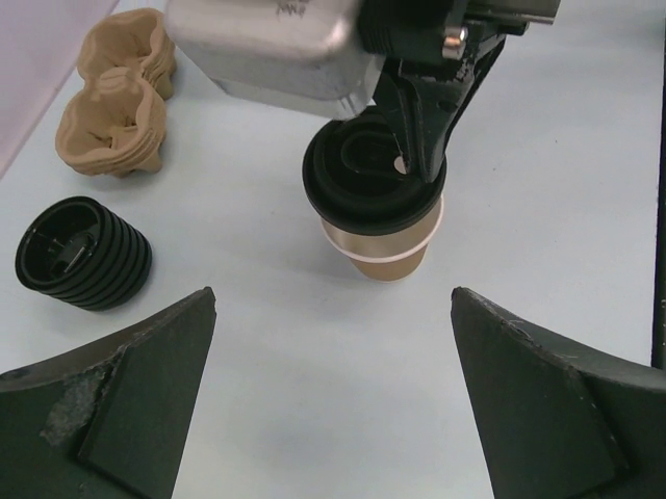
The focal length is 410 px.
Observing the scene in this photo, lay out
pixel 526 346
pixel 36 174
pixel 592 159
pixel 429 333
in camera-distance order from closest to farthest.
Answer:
1. pixel 526 346
2. pixel 429 333
3. pixel 592 159
4. pixel 36 174

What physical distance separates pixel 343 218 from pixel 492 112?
0.257 meters

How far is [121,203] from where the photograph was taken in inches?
17.48

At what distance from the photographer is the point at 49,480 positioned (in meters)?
0.068

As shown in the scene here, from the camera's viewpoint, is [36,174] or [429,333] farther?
[36,174]

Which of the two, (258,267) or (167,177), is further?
(167,177)

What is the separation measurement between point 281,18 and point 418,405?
11.78 inches

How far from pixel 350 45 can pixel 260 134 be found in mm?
393

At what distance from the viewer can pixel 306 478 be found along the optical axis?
30.8cm

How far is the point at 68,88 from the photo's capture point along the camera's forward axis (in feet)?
1.782

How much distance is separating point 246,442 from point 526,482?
0.278m

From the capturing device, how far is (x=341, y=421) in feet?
1.047

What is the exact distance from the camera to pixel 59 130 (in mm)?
414

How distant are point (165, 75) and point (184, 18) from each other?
0.449 metres

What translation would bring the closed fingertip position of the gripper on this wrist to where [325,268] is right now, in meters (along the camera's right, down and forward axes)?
(-0.009, -0.003, 0.222)

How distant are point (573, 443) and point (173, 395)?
97 millimetres

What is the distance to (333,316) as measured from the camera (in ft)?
1.158

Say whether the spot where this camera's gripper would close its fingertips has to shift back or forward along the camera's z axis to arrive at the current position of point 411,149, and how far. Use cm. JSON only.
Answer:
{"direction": "forward", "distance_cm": 5.6}

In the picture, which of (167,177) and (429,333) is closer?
(429,333)

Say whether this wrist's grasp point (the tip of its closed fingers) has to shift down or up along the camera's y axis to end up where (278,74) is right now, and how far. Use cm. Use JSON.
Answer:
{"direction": "up", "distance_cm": 5.5}

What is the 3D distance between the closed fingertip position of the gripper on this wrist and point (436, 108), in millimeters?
88

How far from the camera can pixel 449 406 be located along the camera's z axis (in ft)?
1.017

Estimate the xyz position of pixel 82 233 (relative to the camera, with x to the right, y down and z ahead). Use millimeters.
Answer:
(-233, -18, 369)

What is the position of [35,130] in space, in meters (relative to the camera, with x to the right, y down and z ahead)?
(-0.388, -0.158, 0.519)

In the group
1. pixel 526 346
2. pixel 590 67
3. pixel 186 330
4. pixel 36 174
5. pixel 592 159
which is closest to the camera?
pixel 526 346

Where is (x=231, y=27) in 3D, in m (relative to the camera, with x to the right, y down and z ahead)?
(-0.020, -0.043, 0.077)

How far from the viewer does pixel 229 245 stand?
1.308 feet
